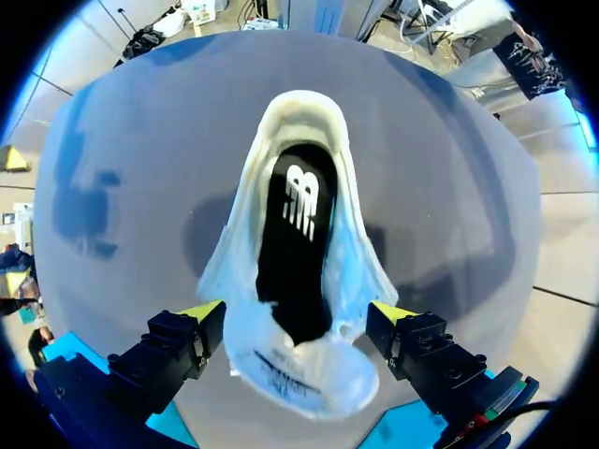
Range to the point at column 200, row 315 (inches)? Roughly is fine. ~3 in
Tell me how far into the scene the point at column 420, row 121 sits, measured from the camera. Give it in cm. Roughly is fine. ~21 cm
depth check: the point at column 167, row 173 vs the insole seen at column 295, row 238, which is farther The point at column 167, row 173
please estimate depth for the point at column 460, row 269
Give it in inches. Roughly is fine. ~9 in
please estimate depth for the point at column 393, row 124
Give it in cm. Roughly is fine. ~21 cm
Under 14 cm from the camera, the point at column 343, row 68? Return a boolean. False
